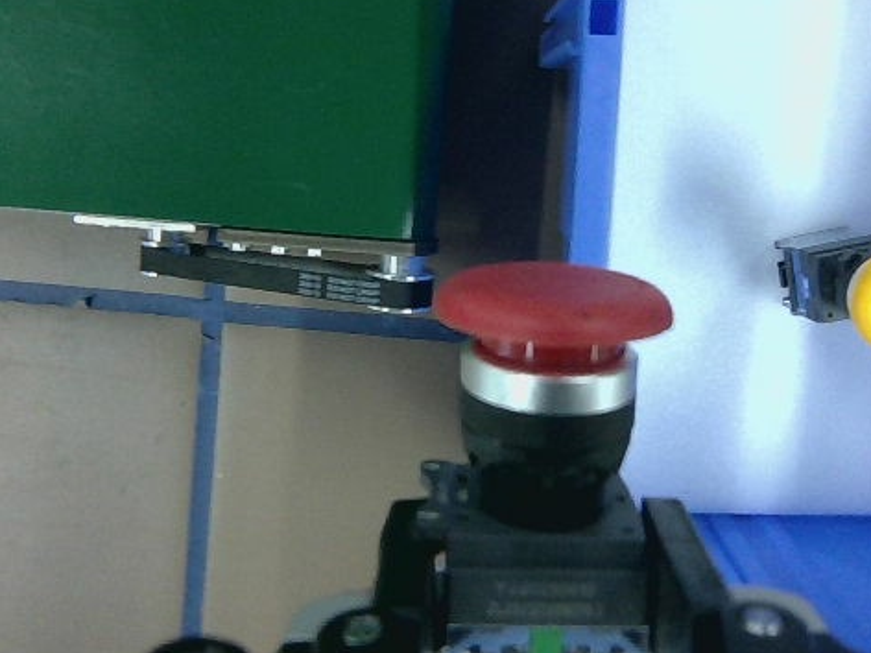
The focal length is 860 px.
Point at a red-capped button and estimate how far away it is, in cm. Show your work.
Pixel: (539, 316)
Edge pixels: (438, 317), (672, 317)
Span in the image = 672 - 438 = 234 px
True span ≈ 4.3 cm
Depth = focal length * true span / span in the image = 860 * 4.3 / 234 = 15.8 cm
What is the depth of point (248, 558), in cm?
41.9
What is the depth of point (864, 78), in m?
0.355
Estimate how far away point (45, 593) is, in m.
0.421
